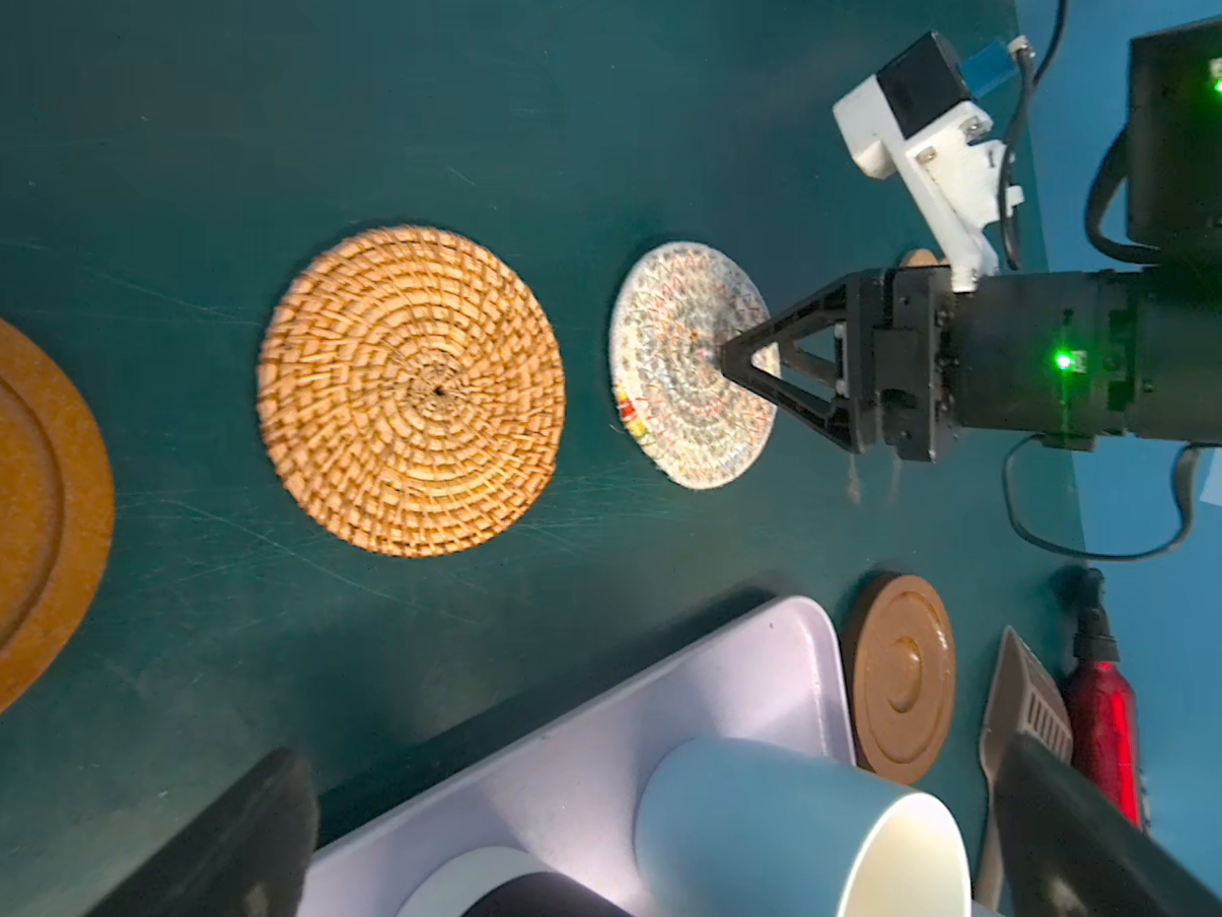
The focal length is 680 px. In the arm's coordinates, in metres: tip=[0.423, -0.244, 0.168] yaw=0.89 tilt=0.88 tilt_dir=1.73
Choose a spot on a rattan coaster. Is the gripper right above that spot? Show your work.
Rattan coaster: at (411, 364)
Spot straight below the gripper: (331, 613)
Error right in the picture ≈ 0.019 m
Error up in the picture ≈ 0.073 m
Picture right, in the arm's axes = (cos(yaw), sin(yaw)) = (cos(0.89), sin(0.89)) = (0.629, 0.777)
Picture up, in the arm's axes = (-sin(yaw), cos(yaw)) = (-0.777, 0.629)
Move = error right * picture right + error up * picture up = 0.019 * (0.629, 0.777) + 0.073 * (-0.777, 0.629) = (-0.045, 0.061) m
Goal = tip + move = (0.423, -0.244) + (-0.045, 0.061) = (0.378, -0.183) m
Length of the move = sqrt((-0.045)^2 + 0.061^2) = 0.076 m
Lined up (within 0.02 m)? 0.076 >= 0.02, so no
